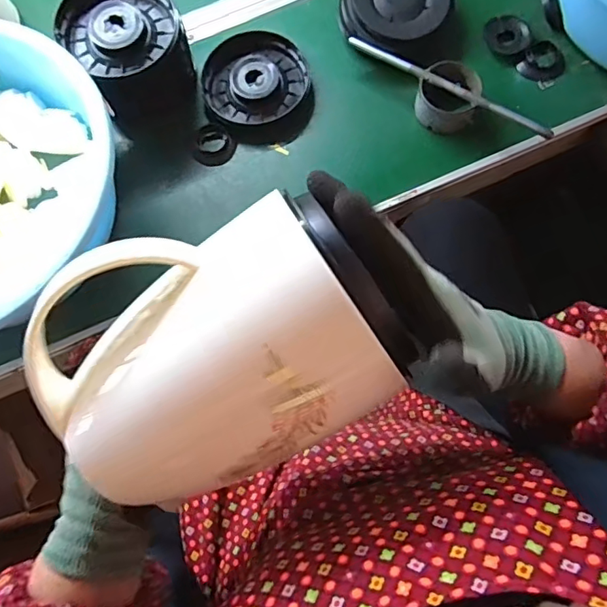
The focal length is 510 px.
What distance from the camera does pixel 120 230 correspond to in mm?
675

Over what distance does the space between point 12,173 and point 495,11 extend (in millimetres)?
673

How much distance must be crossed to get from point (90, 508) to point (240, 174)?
0.454 meters

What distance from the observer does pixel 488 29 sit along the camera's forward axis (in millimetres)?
697

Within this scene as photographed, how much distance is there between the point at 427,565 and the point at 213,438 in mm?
132

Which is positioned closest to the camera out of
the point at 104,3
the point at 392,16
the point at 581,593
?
the point at 581,593

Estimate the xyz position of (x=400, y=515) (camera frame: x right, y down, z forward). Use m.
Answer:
(0.058, 0.126, 0.313)

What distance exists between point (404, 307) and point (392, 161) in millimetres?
457

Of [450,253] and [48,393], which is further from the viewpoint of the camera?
[450,253]

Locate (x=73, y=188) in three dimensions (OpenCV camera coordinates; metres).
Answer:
(-0.284, -0.143, 0.633)

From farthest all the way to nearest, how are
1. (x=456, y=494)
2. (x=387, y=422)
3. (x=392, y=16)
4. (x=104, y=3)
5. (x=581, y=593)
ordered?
(x=392, y=16) > (x=104, y=3) > (x=387, y=422) > (x=456, y=494) > (x=581, y=593)

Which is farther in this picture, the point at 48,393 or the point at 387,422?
the point at 387,422

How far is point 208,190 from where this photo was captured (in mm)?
670

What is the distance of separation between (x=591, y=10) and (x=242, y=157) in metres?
0.461

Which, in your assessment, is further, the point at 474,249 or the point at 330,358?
the point at 474,249

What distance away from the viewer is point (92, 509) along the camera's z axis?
332 mm

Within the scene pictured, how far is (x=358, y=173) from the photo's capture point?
0.687 m

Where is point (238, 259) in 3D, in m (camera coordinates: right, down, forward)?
(-0.036, -0.025, 0.284)

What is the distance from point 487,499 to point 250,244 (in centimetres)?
19.8

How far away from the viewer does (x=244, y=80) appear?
670mm

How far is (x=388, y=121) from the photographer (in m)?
0.686

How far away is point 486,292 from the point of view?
65.8 centimetres

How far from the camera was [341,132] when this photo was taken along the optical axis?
0.683 meters
